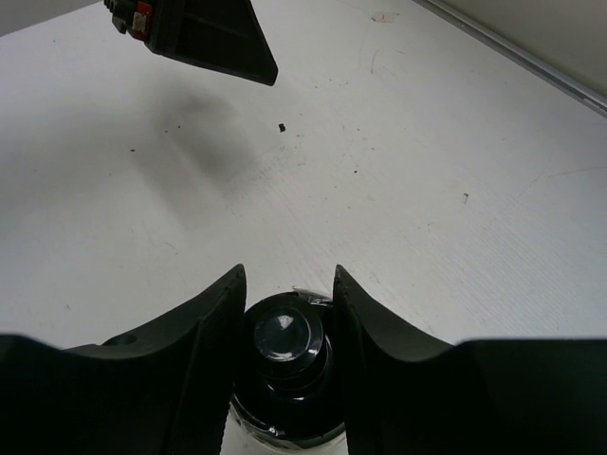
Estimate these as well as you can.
Query: Work out how far the spot at pixel (87,265) is from the camera's viewpoint. Use inches.
Result: about 11.3 inches
Query: Checking: how far is the spot at pixel (512,417) from the spot at pixel (155,422)? Use inches.
Result: about 2.2 inches
Query: Compute the depth of the spot at pixel (141,380) in camera coordinates. Use inches.
Result: about 2.1 inches
